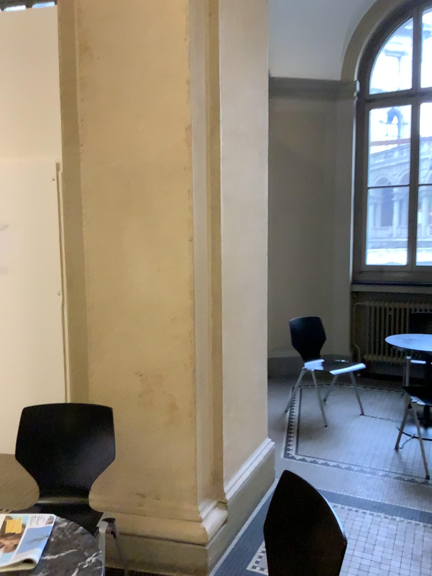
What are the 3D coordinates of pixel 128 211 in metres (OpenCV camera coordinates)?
(-0.41, -0.35, 2.23)

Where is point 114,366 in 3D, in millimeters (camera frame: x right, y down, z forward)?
(-493, 388, 2326)

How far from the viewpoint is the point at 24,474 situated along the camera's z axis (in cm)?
321

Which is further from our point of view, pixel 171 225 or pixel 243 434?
pixel 243 434

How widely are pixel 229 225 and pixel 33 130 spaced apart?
1.75 metres

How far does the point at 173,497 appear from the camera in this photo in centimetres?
231

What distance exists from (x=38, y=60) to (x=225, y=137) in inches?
67.9

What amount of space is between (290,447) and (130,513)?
1.53 metres

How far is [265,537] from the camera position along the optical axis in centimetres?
145

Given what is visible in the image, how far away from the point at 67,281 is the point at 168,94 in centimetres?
104

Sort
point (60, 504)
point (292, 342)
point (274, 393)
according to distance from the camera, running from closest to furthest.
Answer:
point (60, 504) < point (292, 342) < point (274, 393)

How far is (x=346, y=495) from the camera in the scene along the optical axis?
2875mm

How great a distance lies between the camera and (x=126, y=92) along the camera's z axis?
218 cm

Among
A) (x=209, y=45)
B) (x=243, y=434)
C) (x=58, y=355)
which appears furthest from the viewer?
(x=58, y=355)

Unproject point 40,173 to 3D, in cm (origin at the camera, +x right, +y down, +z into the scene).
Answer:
(-121, -78, 331)

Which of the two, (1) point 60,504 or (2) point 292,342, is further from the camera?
(2) point 292,342

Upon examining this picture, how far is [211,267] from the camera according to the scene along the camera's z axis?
2.34 metres

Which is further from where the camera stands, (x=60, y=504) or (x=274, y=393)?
(x=274, y=393)

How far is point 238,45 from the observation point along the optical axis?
2.49m

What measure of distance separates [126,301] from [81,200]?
526 mm

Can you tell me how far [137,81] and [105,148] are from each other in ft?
1.08

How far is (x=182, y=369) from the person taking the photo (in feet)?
7.37

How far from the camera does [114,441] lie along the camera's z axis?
2.35 metres
